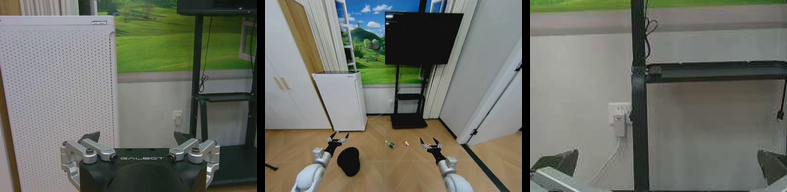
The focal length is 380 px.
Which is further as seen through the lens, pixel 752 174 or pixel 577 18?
pixel 752 174

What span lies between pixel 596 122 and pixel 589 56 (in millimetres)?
254

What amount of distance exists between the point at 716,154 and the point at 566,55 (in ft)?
2.209

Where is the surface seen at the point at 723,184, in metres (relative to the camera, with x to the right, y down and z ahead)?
(0.248, 0.341, 1.497)

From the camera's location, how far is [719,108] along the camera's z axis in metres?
1.422

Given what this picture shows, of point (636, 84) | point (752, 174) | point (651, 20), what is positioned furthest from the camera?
point (752, 174)

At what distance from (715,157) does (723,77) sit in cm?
47.6

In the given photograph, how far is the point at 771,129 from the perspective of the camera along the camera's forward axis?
143.6 centimetres

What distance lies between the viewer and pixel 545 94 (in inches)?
56.31

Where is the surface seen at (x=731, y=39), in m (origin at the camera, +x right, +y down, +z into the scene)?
(0.262, -0.204, 1.359)

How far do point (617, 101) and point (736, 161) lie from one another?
0.507 metres

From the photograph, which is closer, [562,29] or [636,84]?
[636,84]

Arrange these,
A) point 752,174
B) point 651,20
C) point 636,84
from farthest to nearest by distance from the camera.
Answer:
point 752,174 → point 651,20 → point 636,84

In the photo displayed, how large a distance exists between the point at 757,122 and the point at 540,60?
83.7 centimetres

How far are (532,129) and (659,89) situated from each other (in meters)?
0.517

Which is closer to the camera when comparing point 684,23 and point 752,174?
point 684,23

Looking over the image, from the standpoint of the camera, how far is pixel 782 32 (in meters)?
1.349

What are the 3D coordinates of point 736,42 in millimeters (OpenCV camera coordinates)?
(279, -194, 1362)

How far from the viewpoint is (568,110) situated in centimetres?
144.3

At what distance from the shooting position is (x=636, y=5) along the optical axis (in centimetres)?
120.1

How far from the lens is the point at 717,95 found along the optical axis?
141.0 cm

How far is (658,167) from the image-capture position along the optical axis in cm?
148.5

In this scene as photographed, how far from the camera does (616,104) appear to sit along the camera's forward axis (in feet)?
4.678
